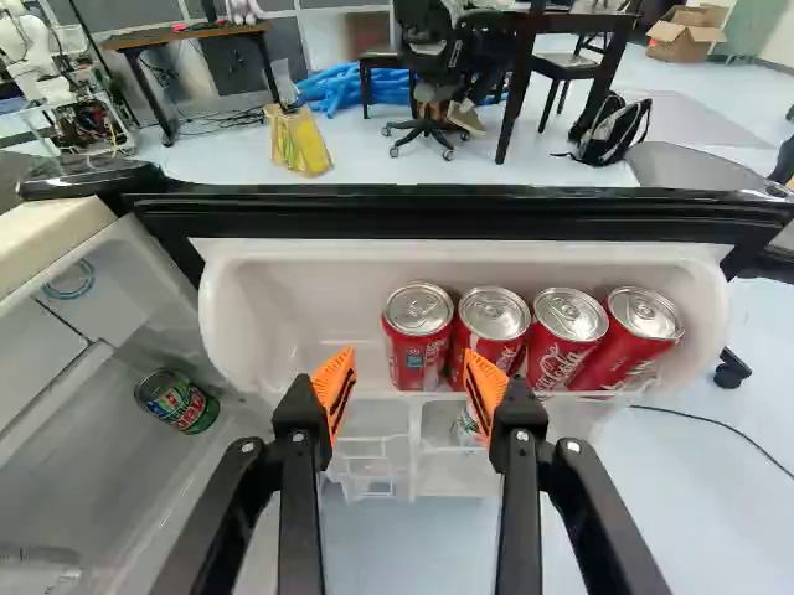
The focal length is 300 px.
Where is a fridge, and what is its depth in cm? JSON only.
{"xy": [137, 272], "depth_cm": 25.9}
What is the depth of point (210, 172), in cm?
196.8
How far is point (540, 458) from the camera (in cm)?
11.7
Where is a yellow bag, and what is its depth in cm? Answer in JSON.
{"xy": [299, 149], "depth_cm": 181.7}
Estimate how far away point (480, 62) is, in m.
1.837
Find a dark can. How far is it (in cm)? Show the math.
Location: (166, 393)
Endpoints: (144, 378), (212, 423)
Size in pixels = sqrt((212 - 144)^2 + (423 - 378)^2) = 82 px
True size: about 12.0 cm
Distance = focal length * true size / size in pixels = 300 * 12.0 / 82 = 43.9 cm
